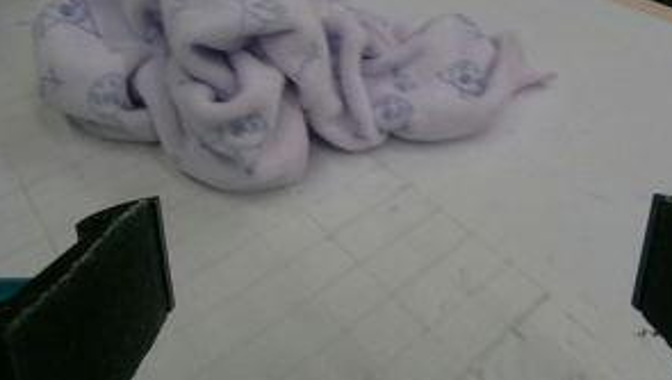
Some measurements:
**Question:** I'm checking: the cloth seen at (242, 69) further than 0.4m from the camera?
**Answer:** nope

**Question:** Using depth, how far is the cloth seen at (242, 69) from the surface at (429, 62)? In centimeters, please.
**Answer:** approximately 10.7cm

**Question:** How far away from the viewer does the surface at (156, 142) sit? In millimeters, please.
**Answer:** approximately 257mm

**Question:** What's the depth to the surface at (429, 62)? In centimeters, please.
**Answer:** approximately 26.7cm

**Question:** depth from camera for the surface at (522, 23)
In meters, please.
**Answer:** approximately 0.349m

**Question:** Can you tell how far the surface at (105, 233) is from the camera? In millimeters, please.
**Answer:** approximately 75mm

